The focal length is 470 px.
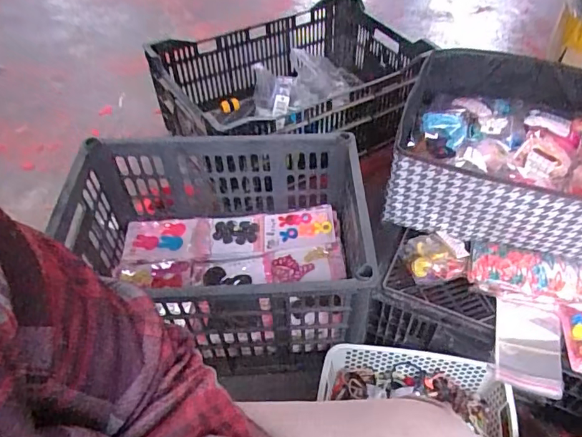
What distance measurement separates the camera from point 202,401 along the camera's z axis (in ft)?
0.98

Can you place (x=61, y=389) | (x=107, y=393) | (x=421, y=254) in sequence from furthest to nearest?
(x=421, y=254), (x=107, y=393), (x=61, y=389)

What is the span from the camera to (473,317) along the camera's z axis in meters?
0.70

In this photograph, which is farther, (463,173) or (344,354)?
(344,354)

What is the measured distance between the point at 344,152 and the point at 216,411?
0.64m

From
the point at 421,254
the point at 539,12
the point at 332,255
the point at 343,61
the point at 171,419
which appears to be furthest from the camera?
the point at 539,12

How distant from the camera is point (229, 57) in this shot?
139.4 cm

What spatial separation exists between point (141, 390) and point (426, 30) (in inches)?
76.41

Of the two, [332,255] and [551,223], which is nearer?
[551,223]

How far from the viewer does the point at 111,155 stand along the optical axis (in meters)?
0.89

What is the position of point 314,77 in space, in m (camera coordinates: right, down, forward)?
(0.067, -0.384, 1.312)

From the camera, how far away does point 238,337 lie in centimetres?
79.8

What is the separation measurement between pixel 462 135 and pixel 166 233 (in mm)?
603

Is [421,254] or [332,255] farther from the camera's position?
[332,255]

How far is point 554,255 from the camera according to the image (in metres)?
0.72

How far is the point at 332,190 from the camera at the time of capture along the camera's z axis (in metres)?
0.96

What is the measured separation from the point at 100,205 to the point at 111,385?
0.70 meters

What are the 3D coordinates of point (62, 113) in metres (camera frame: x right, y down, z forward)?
(-0.726, -0.331, 1.611)

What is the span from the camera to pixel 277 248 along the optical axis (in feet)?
3.11

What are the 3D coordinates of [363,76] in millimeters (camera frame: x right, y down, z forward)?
(221, -426, 1432)

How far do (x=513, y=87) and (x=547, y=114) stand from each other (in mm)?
87

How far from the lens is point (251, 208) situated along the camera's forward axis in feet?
3.40

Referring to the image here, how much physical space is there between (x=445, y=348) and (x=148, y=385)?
60.1cm
